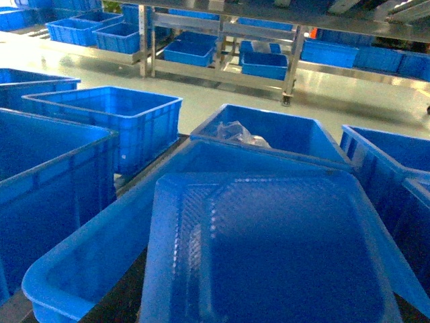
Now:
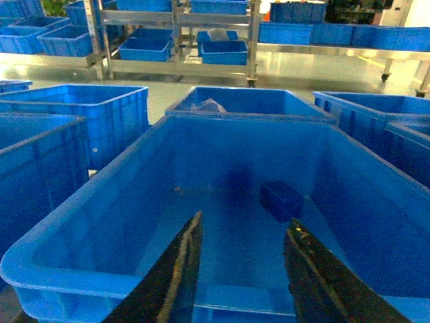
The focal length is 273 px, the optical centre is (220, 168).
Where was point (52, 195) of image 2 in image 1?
[79, 202]
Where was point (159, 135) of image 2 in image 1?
[182, 160]
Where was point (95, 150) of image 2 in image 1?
[123, 157]
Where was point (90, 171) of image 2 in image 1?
[115, 176]
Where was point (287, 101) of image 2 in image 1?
[314, 133]
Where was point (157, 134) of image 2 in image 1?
[180, 160]
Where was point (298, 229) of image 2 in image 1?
on the gripper
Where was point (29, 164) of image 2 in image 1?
[63, 176]
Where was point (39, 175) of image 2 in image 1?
[70, 185]
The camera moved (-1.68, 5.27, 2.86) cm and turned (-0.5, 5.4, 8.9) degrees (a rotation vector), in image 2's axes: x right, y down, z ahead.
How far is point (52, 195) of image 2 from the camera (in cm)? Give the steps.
Match in image 1: (79, 202)
Lens distortion: small
Corrected for the turn = (79, 202) rotated by (0.5, -5.4, -8.9) degrees = (52, 226)
Disparity in y = 226 - 195 = 31 px
Pixels from centre = 226 - 168 = 58 px
Depth = (focal length * move down - pixels from centre * move ahead) / disparity = (273 * 5.27 - 58 * 2.86) / 31 = (1438.71 - 165.88) / 31 = 1272.83 / 31 = 41.1 cm
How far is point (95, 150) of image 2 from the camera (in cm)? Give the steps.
Match in image 1: (123, 157)
Lens distortion: small
Corrected for the turn = (123, 157) rotated by (0.5, -5.4, -8.9) degrees = (92, 172)
Disparity in y = 172 - 150 = 22 px
Pixels from centre = 172 - 168 = 4 px
Depth = (focal length * move down - pixels from centre * move ahead) / disparity = (273 * 5.27 - 4 * 2.86) / 22 = (1438.71 - 11.44) / 22 = 1427.27 / 22 = 64.9 cm
